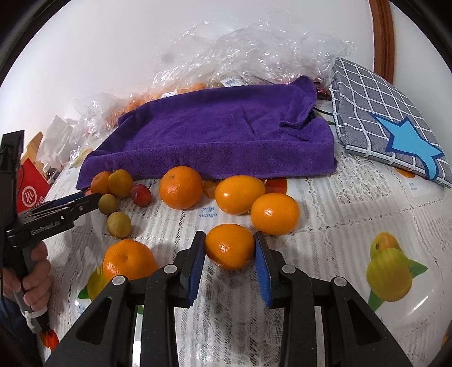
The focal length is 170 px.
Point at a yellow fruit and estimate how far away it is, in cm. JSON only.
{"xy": [107, 204], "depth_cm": 16.7}
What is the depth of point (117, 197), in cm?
18.3
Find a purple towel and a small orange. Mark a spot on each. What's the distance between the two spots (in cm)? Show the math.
Purple towel: pixel (215, 135), depth ≈ 23.1 cm
Small orange: pixel (229, 246), depth ≈ 9.9 cm
Difference across the image ≈ 11.1 cm
Depth difference = 23.1 - 9.9 = 13.2 cm
Distance = sqrt(difference across the image^2 + depth difference^2) = sqrt(11.1^2 + 13.2^2) = 17.2 cm
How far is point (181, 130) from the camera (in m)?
0.261
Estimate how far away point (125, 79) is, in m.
0.397
